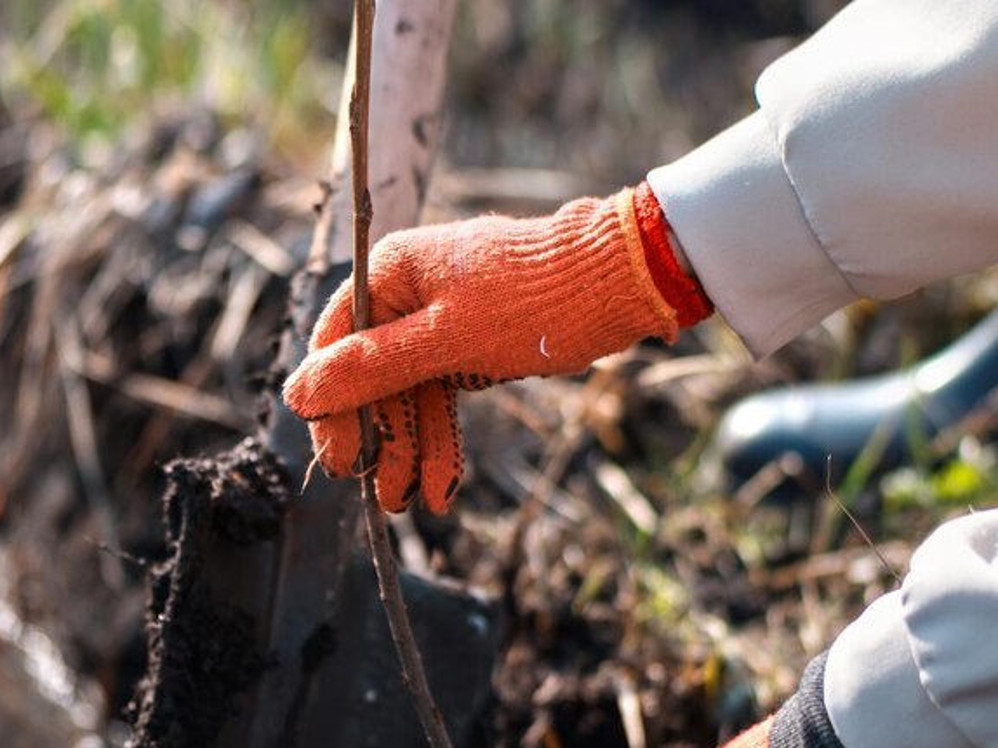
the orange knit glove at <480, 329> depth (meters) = 1.09
